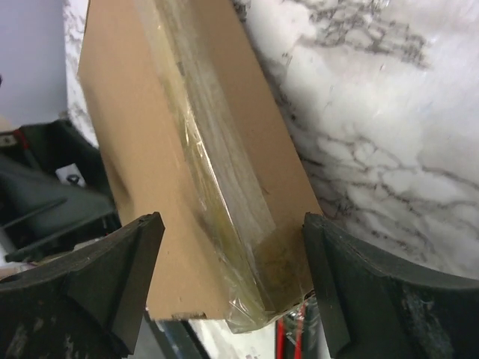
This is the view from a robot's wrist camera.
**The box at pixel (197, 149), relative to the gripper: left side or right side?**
left

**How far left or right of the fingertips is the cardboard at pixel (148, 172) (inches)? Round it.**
2 in to the left

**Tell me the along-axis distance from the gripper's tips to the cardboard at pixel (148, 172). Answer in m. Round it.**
0.05 m

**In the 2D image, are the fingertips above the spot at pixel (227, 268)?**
yes

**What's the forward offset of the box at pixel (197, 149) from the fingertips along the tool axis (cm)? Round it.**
2 cm

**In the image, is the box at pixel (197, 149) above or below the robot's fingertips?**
above

